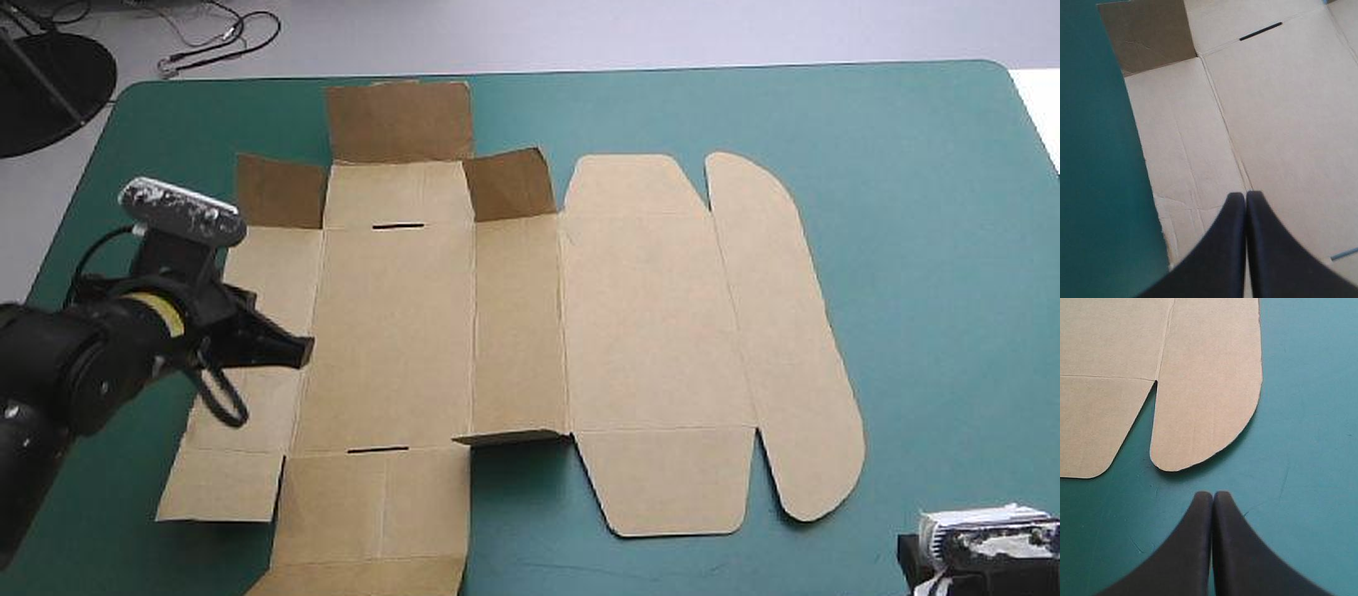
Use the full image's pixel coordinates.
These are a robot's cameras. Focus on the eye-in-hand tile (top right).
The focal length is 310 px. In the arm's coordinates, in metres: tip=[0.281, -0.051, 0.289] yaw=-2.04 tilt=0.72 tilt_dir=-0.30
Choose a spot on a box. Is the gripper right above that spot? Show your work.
Box: at (1307, 123)
Going straight down, the gripper lands at: (1276, 232)
Offset right in the image: about 0.043 m
Offset up in the image: about 0.116 m
Image right, in the arm's axes = (cos(yaw), sin(yaw)) = (cos(-2.04), sin(-2.04)) = (-0.452, -0.892)
Image up, in the arm's axes = (-sin(yaw), cos(yaw)) = (0.892, -0.452)
Move = offset right * image right + offset up * image up = 0.043 * (-0.452, -0.892) + 0.116 * (0.892, -0.452) = (0.084, -0.091) m
Goal = tip + move = (0.281, -0.051) + (0.084, -0.091) = (0.365, -0.142) m
Distance to move = sqrt(0.084^2 + (-0.091)^2) = 0.124 m
Lined up (within 0.02 m)? 0.124 >= 0.02, so no
